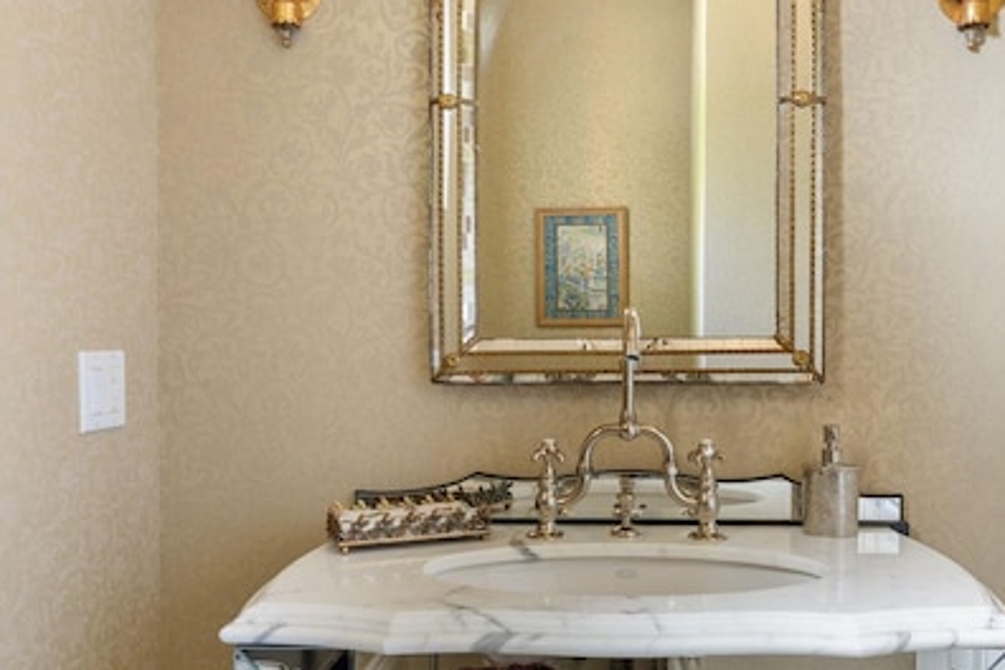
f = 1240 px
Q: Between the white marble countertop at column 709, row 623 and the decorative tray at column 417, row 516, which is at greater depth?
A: The decorative tray
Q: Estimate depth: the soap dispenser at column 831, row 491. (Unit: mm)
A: 1798 millimetres
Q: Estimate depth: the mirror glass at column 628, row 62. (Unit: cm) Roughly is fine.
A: 194 centimetres
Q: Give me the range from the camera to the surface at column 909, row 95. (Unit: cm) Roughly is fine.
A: 195 centimetres
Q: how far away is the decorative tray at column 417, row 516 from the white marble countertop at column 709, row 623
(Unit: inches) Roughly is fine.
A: 20 inches
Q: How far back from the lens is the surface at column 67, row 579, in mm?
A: 1705 millimetres
